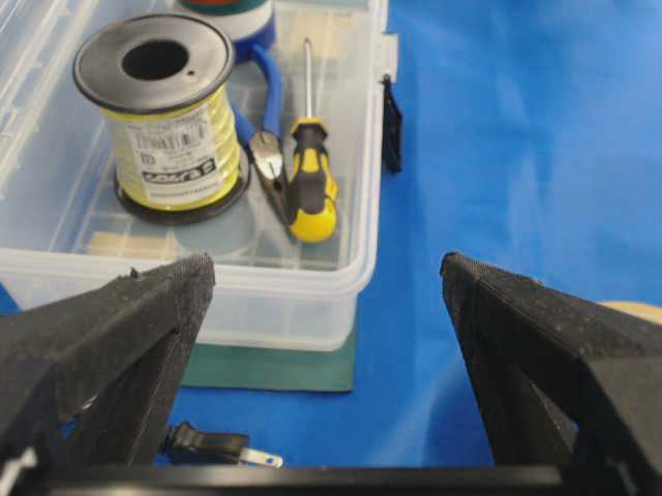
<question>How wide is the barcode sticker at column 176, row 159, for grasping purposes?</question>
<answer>4.2 centimeters</answer>
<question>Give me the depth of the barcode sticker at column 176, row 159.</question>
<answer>33.7 centimeters</answer>
